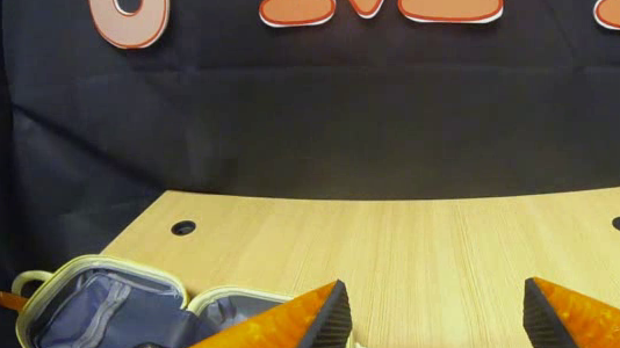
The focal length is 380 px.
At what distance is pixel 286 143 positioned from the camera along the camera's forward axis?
2.286 ft

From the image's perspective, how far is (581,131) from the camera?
0.534 meters

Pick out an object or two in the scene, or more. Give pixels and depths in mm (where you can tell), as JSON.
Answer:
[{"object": "wooden table", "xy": [424, 252], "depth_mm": 588}, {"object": "suitcase", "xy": [103, 305]}]

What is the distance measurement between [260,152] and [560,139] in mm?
564

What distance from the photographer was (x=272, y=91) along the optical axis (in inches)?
24.83

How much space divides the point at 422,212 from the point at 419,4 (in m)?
0.428

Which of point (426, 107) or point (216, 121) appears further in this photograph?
point (216, 121)

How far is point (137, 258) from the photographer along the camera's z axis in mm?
682

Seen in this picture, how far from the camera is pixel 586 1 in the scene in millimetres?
389

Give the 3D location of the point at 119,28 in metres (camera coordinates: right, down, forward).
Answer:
(-0.404, -0.292, 0.622)

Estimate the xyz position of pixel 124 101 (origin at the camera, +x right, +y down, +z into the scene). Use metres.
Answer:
(-0.417, -0.154, 0.735)

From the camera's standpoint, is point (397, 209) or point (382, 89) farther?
point (397, 209)

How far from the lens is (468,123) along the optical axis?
0.582m

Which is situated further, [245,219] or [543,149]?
[245,219]

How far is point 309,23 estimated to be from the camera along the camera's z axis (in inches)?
21.00

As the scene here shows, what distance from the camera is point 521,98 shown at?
0.525 meters

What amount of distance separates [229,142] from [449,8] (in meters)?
0.487

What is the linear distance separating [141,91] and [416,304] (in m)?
0.665
